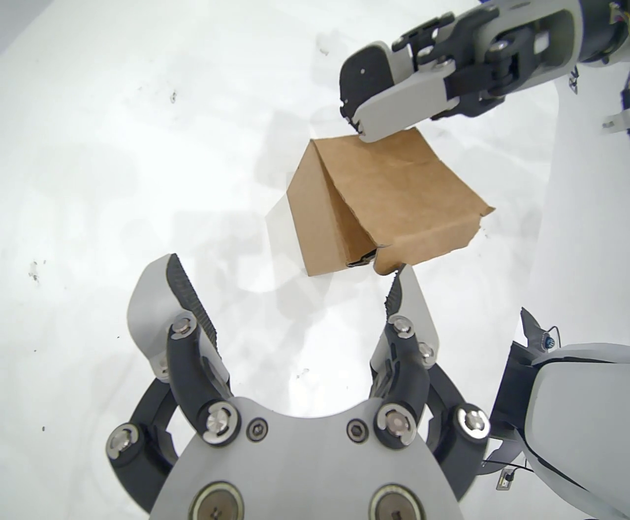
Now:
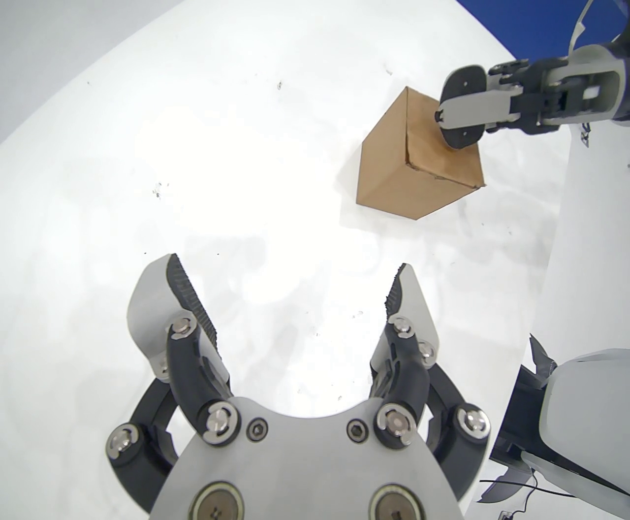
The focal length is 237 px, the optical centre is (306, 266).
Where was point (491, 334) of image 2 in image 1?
[465, 358]
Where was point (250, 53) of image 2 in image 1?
[132, 58]
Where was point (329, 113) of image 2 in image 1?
[245, 121]
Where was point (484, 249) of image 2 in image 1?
[454, 262]
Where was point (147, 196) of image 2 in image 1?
[25, 278]
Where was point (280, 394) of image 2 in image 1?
hidden
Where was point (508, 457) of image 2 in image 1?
[503, 428]
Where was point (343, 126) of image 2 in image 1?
[266, 136]
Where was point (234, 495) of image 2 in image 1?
on the gripper
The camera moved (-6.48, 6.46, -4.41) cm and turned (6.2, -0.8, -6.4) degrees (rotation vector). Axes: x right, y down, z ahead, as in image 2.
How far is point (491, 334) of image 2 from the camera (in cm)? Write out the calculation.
In image 1: (465, 358)
Lens distortion: too large to triangulate
Depth ≈ 28.6 cm
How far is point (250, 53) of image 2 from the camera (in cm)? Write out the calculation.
In image 1: (132, 58)
Lens distortion: too large to triangulate
Depth ≈ 25.2 cm
